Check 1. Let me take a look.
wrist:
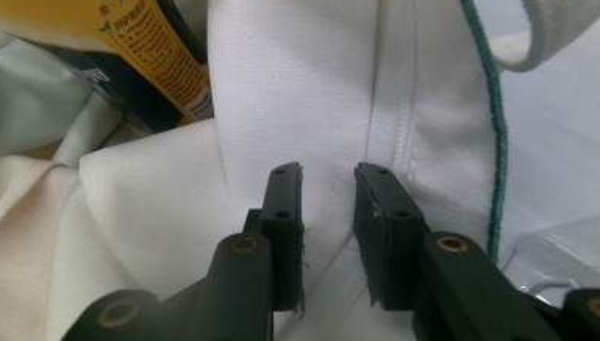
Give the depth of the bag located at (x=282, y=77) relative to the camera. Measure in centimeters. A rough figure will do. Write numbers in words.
Twelve centimetres.

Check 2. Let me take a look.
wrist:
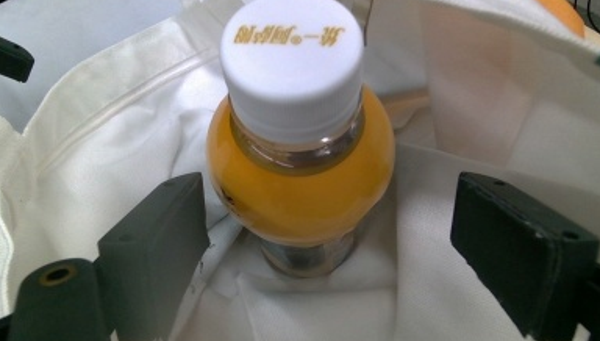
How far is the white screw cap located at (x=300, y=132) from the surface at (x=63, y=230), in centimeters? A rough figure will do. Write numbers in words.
Twelve centimetres.

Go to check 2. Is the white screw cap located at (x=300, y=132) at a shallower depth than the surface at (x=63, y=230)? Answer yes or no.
Yes.

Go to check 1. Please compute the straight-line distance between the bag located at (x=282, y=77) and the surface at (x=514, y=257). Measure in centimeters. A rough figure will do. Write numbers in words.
Fourteen centimetres.

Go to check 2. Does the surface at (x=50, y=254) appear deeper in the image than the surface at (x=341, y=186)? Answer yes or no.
Yes.

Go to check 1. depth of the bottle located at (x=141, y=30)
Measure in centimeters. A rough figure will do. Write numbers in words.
Twelve centimetres.

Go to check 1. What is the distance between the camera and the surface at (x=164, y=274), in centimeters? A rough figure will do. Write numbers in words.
Ten centimetres.

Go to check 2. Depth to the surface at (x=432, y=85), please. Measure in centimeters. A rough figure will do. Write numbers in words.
Seventeen centimetres.

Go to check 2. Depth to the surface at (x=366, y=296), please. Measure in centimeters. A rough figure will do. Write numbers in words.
Fifteen centimetres.

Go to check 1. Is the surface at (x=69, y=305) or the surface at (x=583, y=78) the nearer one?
The surface at (x=69, y=305).

